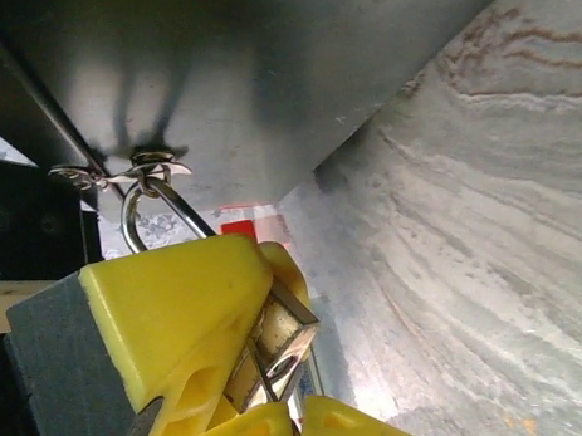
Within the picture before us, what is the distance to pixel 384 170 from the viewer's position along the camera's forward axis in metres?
0.16

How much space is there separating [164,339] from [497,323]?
7.3 centimetres

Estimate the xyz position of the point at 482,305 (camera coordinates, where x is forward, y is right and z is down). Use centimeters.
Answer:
(11.5, 4.5, 2.1)

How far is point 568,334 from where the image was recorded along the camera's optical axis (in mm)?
89

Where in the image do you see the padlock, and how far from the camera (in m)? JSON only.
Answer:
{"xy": [285, 331], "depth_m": 0.108}

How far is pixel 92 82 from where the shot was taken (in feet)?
0.27

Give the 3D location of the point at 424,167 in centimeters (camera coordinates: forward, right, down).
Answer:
(13.1, 3.5, -1.3)

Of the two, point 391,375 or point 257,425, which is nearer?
point 257,425

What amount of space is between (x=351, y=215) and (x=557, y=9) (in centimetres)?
11.8

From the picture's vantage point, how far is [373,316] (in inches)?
7.36

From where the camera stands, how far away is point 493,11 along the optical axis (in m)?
0.10

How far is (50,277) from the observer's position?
0.17 metres

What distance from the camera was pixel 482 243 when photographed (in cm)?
11.1

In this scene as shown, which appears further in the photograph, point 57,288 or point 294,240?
point 294,240

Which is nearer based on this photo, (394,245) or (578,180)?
(578,180)

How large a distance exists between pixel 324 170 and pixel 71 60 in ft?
0.49

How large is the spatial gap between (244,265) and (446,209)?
0.05 metres

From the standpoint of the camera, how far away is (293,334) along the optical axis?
107 mm
